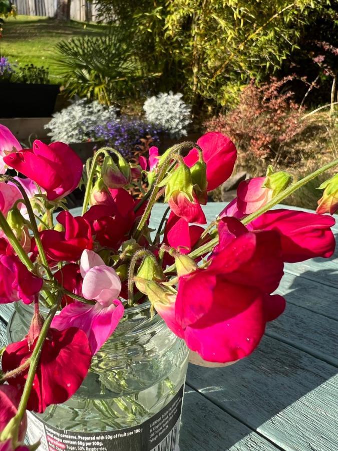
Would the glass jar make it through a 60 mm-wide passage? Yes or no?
no
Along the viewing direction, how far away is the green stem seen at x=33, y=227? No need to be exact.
about 272 mm
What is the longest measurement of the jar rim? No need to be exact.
about 58 mm
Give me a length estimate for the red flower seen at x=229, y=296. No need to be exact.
about 47 mm
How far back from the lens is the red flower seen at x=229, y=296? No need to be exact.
about 227 mm
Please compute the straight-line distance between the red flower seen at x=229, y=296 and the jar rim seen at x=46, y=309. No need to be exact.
about 95 mm
